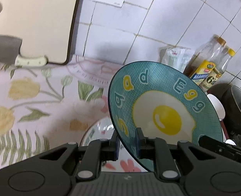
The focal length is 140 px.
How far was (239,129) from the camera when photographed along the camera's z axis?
0.482 m

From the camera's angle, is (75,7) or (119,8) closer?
(75,7)

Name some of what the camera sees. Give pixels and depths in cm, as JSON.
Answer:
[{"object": "floral cloth", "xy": [28, 103], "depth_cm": 31.8}, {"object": "tilted egg plate", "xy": [164, 107], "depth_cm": 22.1}]

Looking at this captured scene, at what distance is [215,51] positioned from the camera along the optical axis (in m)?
0.429

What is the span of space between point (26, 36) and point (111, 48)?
0.283 meters

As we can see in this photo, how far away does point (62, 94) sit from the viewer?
36.7 centimetres

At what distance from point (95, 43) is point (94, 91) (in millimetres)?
164

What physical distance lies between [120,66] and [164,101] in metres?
0.316

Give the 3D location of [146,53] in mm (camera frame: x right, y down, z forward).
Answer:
(90, -157, 492)

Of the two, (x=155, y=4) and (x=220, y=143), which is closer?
(x=220, y=143)

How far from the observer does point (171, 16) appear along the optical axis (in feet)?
1.222

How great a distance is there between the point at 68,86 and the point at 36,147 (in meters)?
0.190

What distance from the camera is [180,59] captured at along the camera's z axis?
0.475 meters

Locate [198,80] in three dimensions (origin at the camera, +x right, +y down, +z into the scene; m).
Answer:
(0.316, -0.074, 0.522)

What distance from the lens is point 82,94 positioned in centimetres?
38.8

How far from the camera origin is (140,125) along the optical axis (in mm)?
186

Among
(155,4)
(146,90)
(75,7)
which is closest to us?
(146,90)

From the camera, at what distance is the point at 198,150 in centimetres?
8.1
